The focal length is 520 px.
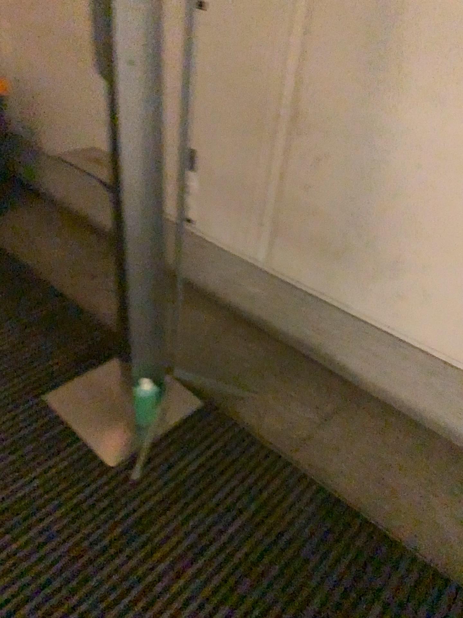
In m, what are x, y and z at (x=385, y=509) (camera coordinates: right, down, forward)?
(0.46, 0.61, 1.53)

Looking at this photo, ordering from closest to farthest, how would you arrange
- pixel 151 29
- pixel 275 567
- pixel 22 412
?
pixel 151 29, pixel 275 567, pixel 22 412

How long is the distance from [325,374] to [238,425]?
0.45 metres

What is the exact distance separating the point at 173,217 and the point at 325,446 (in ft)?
3.76

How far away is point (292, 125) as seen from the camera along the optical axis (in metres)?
1.70

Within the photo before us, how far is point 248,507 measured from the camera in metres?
1.50

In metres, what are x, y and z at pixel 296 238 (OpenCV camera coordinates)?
(0.24, -0.23, 1.88)

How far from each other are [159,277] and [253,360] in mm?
505

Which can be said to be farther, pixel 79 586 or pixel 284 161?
pixel 284 161

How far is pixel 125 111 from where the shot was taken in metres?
1.22

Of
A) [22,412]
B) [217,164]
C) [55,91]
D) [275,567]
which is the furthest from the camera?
[55,91]

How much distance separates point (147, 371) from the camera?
174 cm

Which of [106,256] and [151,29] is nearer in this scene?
[151,29]

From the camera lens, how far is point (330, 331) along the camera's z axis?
1964mm

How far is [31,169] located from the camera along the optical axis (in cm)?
287

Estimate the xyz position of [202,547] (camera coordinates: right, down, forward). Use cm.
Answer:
(-7, 66, 138)

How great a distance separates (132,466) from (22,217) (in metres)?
1.71

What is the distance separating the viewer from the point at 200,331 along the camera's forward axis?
7.02ft

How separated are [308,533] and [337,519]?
102mm

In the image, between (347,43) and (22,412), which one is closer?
(347,43)

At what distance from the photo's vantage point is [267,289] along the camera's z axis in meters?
2.08

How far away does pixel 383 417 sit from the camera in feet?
6.04

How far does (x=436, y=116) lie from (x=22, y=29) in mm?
1970
